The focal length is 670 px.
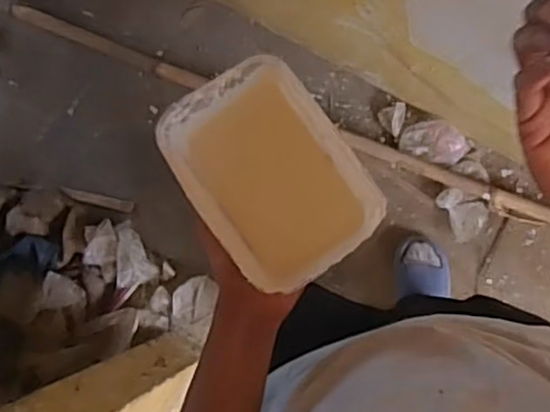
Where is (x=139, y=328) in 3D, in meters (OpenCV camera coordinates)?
(-0.284, 0.258, 1.418)

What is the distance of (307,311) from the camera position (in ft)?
3.172

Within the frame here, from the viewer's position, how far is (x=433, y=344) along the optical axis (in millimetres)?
490

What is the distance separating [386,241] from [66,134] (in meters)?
0.787

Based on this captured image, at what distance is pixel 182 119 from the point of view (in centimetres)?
52.7

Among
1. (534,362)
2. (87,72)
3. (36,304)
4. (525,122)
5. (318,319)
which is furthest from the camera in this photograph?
(87,72)

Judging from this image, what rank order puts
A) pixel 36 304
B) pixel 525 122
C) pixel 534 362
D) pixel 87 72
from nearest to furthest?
pixel 525 122
pixel 534 362
pixel 36 304
pixel 87 72

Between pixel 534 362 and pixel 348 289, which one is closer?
pixel 534 362

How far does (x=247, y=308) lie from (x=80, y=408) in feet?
1.966

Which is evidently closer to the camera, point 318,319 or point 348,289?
point 318,319

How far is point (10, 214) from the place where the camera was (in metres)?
1.496

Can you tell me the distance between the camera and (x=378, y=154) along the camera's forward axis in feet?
4.667

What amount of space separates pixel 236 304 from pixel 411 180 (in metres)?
1.007

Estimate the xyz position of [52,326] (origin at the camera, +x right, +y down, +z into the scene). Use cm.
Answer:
(-47.6, 25.7, 145.1)

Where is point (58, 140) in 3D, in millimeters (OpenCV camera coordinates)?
(-509, -153, 1595)

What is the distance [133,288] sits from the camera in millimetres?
1525

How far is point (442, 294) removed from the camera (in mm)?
1398

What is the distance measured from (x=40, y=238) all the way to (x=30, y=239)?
0.023 metres

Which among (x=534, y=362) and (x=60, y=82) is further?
(x=60, y=82)

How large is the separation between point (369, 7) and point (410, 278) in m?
0.653

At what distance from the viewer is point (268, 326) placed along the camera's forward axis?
518 millimetres

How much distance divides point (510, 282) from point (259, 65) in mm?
1052

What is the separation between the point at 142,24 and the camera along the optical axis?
5.168 feet
